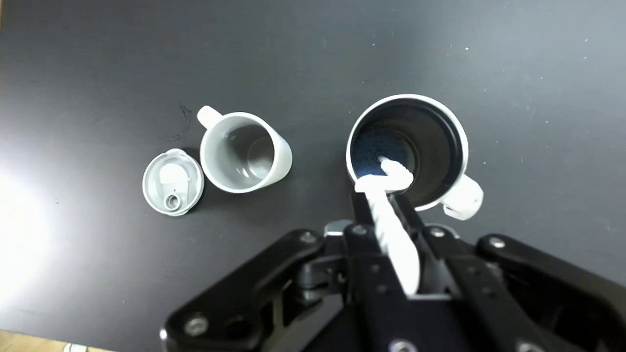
Q1. In this gripper camera view, is the small round lid @ (172, 175) too wide to fit between fingers that open to 7 inches? Reply YES or NO.
A1. NO

Q2. Hey, the place where the cup @ (246, 157) is: how would the small round lid @ (172, 175) have to move to get there, in the camera's left/right, up/down and forward/back? Use inches. Roughly is fine.
A2. 4 inches to the right, 1 inch up, 1 inch back

